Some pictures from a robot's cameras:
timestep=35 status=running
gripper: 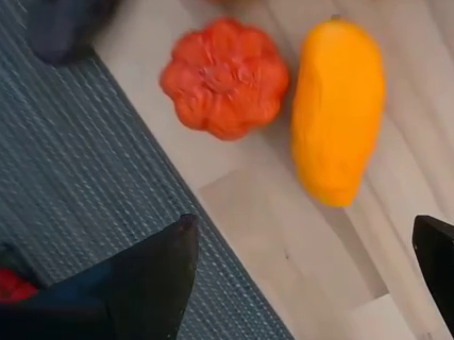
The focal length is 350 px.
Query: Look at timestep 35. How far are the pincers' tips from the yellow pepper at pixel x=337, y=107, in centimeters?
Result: 11.4 centimeters
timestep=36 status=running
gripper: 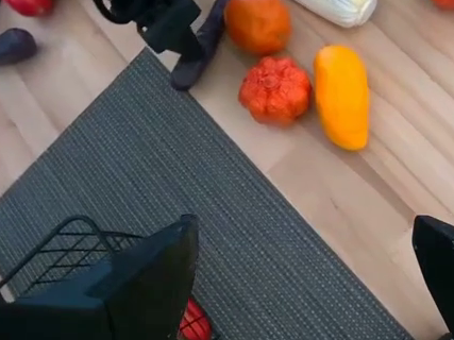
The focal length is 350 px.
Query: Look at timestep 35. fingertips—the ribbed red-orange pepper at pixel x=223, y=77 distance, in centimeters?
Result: 12.2 centimeters
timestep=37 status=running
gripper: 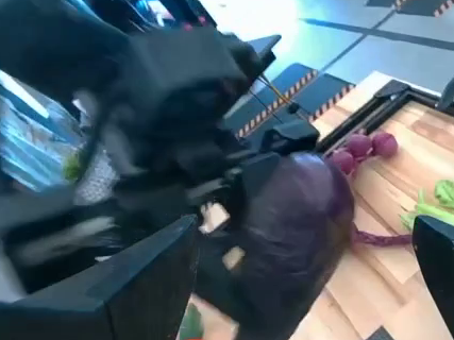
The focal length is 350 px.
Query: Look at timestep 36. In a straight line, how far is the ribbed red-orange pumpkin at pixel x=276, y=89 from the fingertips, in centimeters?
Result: 27.1 centimeters
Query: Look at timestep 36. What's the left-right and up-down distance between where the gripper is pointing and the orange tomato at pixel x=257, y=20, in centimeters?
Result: left: 3.4 centimeters; up: 7.5 centimeters
